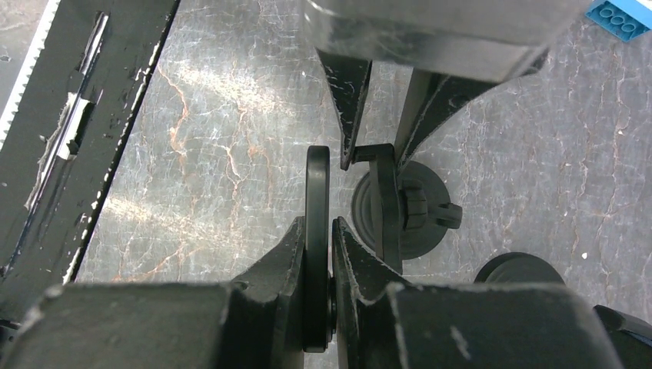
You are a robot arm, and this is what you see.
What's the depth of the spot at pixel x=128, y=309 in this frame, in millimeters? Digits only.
33

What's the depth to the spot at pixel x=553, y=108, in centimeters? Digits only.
40.1

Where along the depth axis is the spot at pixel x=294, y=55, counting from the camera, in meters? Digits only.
0.384

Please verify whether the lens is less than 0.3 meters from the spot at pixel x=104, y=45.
Nope.

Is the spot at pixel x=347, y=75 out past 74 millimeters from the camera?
Yep.

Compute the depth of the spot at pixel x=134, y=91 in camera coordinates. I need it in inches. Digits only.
14.6

